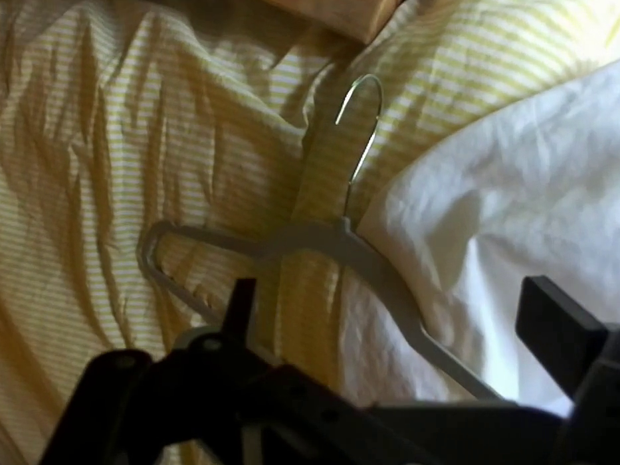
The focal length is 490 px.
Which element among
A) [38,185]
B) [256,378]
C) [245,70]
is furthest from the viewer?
[38,185]

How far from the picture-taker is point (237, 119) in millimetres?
359

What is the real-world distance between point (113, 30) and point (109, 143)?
96 mm

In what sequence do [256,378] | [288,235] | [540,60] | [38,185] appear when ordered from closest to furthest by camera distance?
[256,378]
[540,60]
[288,235]
[38,185]

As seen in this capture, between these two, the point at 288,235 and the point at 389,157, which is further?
the point at 288,235

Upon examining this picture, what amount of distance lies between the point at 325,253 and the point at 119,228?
246 millimetres

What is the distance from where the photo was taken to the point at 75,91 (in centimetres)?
43.5

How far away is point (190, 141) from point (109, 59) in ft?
0.352

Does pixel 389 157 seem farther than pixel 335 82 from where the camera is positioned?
No

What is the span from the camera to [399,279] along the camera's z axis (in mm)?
273

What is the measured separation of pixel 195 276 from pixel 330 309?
0.158 m

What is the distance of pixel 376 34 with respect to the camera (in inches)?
12.45

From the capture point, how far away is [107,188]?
44.3 centimetres

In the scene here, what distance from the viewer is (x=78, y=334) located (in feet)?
1.673

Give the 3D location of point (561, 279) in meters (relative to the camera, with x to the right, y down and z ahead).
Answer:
(0.113, 0.021, 0.221)

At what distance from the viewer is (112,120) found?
0.415 m

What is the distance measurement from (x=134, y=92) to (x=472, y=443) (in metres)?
0.394

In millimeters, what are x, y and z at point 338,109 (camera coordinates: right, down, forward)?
(18, -77, 308)

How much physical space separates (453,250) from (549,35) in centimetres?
12.3

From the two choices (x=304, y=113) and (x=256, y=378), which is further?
(x=304, y=113)

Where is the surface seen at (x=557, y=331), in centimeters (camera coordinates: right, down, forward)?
(7.0, 2.8, 13.9)

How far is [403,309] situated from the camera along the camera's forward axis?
0.915 ft

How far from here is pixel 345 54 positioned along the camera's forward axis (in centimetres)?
33.2
